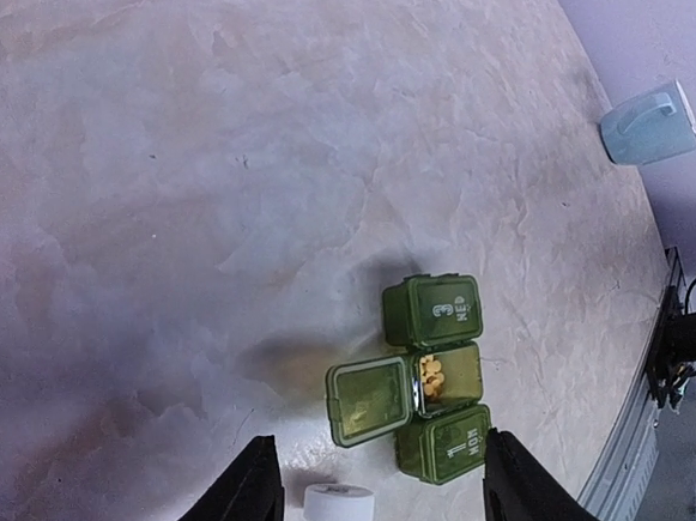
> Relative to the gripper's current aim, how far over and up or down is the white cap at (332,504)? Answer in mm. Roughly is fine.
left by 17 mm / down by 51 mm
> How much farther forward along the tool axis is the white cap at (332,504) than the fingertips? Answer in mm. Roughly is fine.
approx. 13 mm
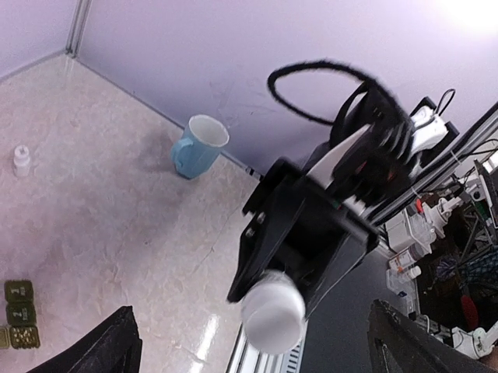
> How much farther forward along the tool axis is the pale blue mug than the fingertips? Answer in mm. Roughly is fine.
approx. 400 mm
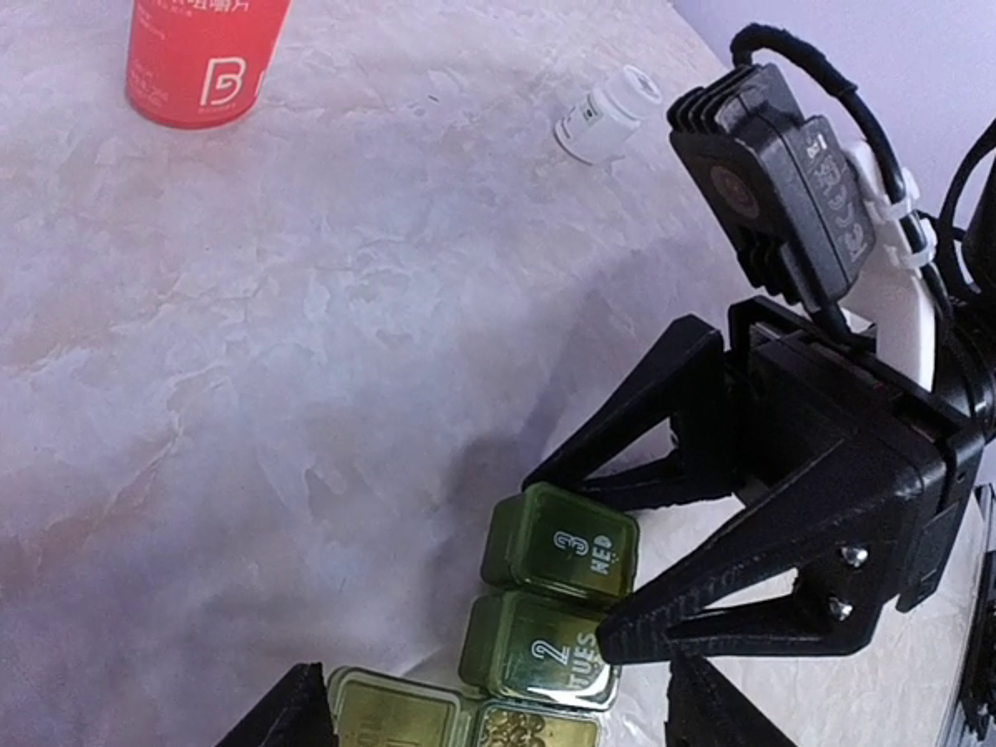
> How much farther forward along the tool axis is the white cap than the fingertips? Answer in mm. Roughly is fine.
approx. 215 mm
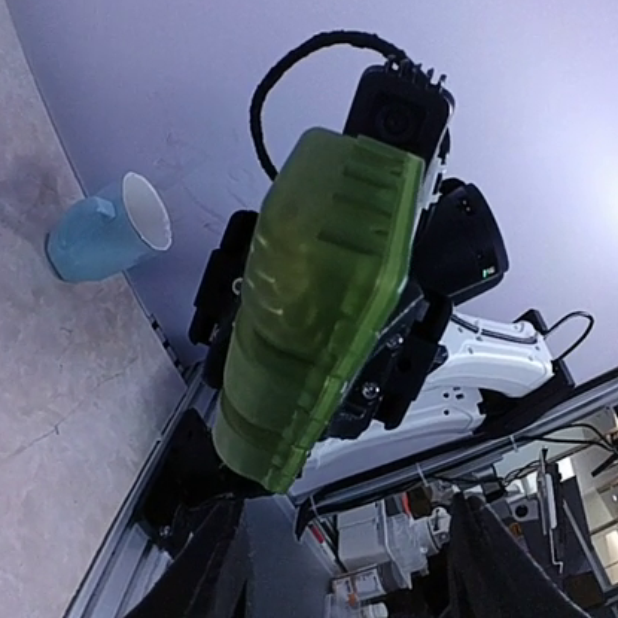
> How much farther forward along the tool axis is the pale blue mug than the fingertips? Answer in mm. Roughly is fine.
approx. 344 mm
